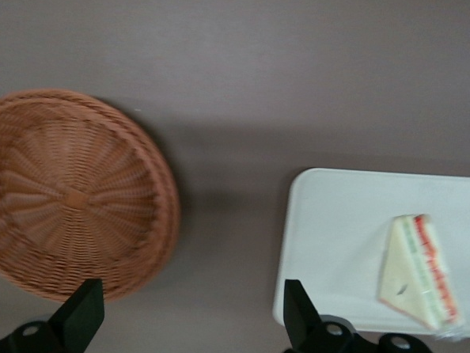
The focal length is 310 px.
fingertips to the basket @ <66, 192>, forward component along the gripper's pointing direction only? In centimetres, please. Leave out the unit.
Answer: 26.9
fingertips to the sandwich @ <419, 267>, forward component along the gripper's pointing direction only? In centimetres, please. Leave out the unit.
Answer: 22.9
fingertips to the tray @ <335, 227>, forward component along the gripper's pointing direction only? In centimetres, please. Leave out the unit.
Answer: 28.1
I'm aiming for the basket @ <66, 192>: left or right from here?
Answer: left
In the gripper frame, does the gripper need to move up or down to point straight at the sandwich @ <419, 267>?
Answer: down
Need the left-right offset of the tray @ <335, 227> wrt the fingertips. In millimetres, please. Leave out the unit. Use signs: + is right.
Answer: 186
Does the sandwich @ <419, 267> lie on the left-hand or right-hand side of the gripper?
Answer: right
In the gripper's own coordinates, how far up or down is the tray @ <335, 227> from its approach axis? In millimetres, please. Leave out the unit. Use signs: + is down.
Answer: 58
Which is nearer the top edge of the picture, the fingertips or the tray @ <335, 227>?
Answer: the tray @ <335, 227>
